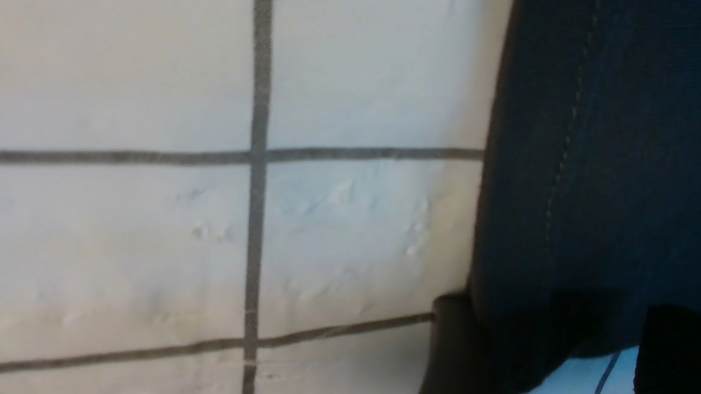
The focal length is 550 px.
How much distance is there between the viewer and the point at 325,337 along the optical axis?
0.113 metres

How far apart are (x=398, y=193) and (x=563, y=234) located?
0.128 feet

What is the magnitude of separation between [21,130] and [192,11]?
29 mm

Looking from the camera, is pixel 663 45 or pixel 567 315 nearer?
pixel 663 45

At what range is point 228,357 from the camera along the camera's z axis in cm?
10.8

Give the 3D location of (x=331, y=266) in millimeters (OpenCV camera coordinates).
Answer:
(-4, 13, 104)

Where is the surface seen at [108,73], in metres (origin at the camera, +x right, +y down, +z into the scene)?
(-0.033, -0.017, 0.077)

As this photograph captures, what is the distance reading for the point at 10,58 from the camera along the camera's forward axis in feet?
0.238

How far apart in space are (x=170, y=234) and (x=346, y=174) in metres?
0.031

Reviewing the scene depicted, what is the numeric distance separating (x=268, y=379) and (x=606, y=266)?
0.078 metres

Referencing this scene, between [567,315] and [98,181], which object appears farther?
[567,315]

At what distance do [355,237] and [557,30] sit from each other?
5.0cm

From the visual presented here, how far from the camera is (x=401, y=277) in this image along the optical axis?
0.111 m

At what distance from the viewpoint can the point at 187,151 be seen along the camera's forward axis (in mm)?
86

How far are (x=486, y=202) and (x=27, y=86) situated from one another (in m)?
0.078

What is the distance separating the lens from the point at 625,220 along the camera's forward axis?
118 millimetres

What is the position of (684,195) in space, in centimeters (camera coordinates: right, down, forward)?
(7.3, 0.0, 12.0)

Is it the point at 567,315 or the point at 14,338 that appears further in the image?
the point at 567,315

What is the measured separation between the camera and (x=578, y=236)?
0.380ft

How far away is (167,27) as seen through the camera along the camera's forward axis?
0.249ft

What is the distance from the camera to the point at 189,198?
8.9cm
